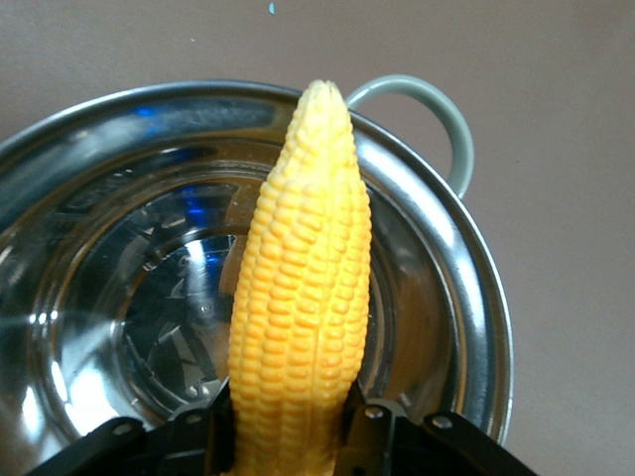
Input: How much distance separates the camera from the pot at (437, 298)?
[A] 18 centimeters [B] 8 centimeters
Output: [A]
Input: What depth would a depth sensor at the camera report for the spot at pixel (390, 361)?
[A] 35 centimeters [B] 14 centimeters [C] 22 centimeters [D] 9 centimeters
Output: [C]
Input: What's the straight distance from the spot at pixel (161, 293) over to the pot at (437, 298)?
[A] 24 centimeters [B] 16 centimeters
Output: [B]
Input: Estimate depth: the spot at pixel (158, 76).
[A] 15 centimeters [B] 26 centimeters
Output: [B]
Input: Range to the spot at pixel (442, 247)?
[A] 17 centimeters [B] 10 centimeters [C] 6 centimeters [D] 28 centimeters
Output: [A]
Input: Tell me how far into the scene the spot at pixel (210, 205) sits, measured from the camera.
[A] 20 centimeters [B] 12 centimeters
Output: [A]
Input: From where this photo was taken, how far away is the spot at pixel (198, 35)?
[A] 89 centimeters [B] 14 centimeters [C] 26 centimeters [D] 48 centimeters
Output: [C]
